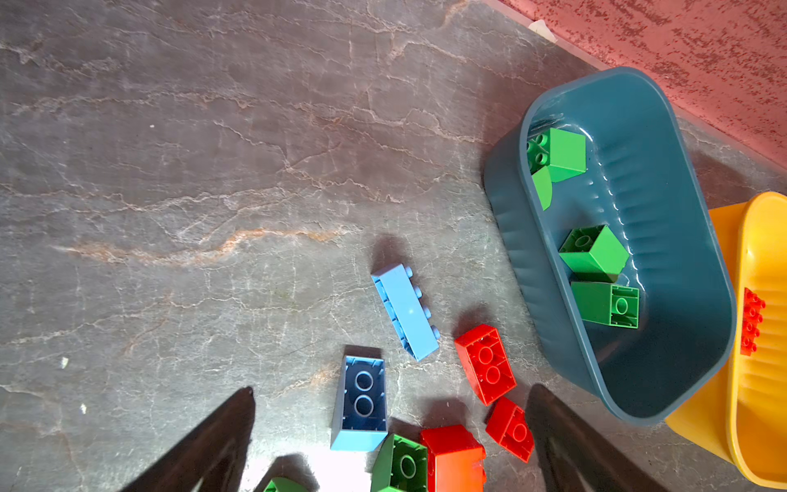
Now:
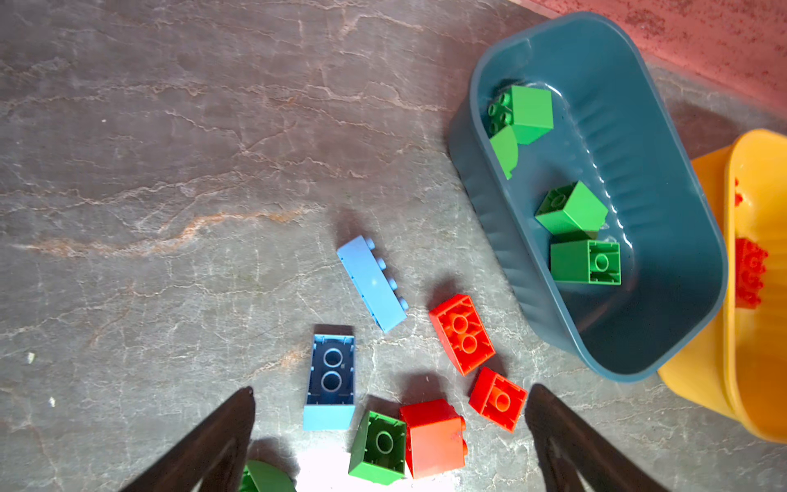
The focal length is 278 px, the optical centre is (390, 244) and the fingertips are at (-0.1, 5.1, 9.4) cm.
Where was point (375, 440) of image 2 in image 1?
[399, 464]
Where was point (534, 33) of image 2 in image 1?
[583, 83]
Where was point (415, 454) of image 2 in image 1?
[438, 481]
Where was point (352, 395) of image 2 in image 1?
[384, 422]
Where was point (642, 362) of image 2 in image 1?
[656, 405]
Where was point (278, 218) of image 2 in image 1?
[317, 237]
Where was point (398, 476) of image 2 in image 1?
out of view
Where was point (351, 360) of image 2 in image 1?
[381, 384]
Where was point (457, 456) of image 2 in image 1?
[476, 485]
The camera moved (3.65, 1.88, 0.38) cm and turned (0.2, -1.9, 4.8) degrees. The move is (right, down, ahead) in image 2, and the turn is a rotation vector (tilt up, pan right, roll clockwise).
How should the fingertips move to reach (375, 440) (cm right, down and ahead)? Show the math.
In image 1: (399, 464)
Lens distortion: small
Corrected for the turn = (399, 464) rotated by (-0.2, 1.9, -4.8) degrees = (427, 464)
Disparity in x = 427 − 375 = 52 px
Pixels from centre = 427 − 390 = 37 px
Depth = (focal length × move right − pixels from centre × move ahead) / disparity = (278 × 3.65 − 37 × 0.38) / 52 = (1014.7 − 14.06) / 52 = 1000.64 / 52 = 19.2 cm
Right of the camera ≈ -1.1 cm
Down from the camera ≈ 12.7 cm
From the fingertips = (right, down, depth) − fingertips = (-1.1, 12.7, 19.2) − (-0.1, 5.1, 9.4) = (-1.0, 7.6, 9.8) cm
Would closing now pinch that exact spot? no
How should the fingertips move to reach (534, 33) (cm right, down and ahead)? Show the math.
In image 1: (583, 83)
Lens distortion: small
Corrected for the turn = (583, 83) rotated by (-0.2, 1.9, -4.8) degrees = (582, 64)
Disparity in x = 582 − 534 = 48 px
Pixels from centre = 582 − 390 = 192 px
Depth = (focal length × move right − pixels from centre × move ahead) / disparity = (278 × 3.65 − 192 × 0.38) / 48 = (1014.7 − 72.96) / 48 = 941.74 / 48 = 19.6 cm
Right of the camera ≈ 10.2 cm
Down from the camera ≈ -14.0 cm
From the fingertips = (right, down, depth) − fingertips = (10.2, -14.0, 19.6) − (-0.1, 5.1, 9.4) = (10.3, -19.1, 10.2) cm
Would closing now pinch that exact spot? no
